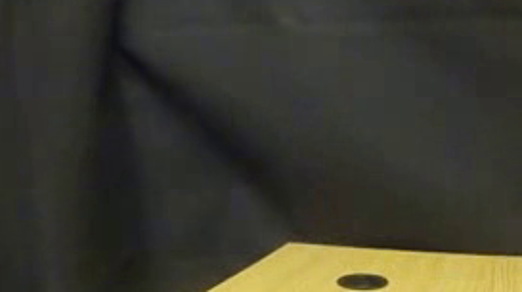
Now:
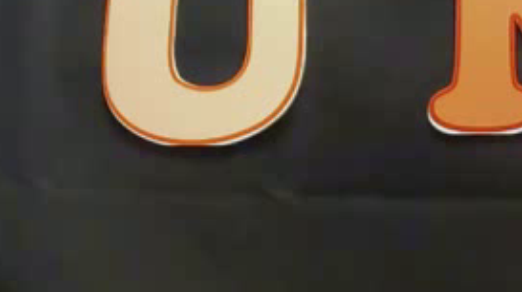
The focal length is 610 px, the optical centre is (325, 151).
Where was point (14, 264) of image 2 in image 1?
[256, 107]
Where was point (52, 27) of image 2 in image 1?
out of view
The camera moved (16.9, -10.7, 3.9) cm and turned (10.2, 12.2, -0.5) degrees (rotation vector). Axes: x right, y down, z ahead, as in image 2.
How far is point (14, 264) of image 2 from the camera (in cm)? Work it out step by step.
Match in image 1: (256, 107)
Lens distortion: too large to triangulate
Depth by eye ≈ 78.6 cm
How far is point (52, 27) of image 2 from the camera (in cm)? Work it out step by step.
Match in image 1: out of view, so can't triangulate
Depth by eye ≈ 81.2 cm
